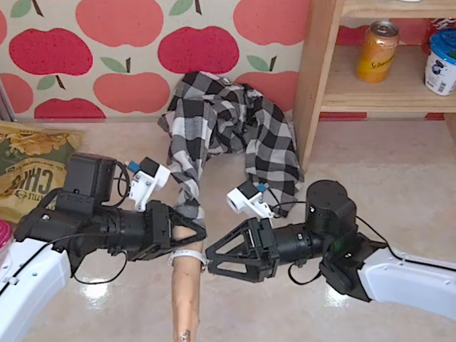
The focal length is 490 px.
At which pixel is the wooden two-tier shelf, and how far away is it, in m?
(442, 52), 0.918 m
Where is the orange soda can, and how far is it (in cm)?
(376, 54), 94.2 cm
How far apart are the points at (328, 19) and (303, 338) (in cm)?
56.5
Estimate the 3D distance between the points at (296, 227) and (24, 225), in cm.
38.7
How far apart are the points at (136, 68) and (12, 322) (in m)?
0.790
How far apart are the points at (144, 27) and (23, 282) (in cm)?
70.9
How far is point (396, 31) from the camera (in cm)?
93.0
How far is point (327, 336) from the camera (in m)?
0.896
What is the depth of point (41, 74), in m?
1.169
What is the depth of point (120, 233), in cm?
66.6
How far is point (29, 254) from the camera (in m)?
0.534
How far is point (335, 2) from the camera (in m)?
0.790
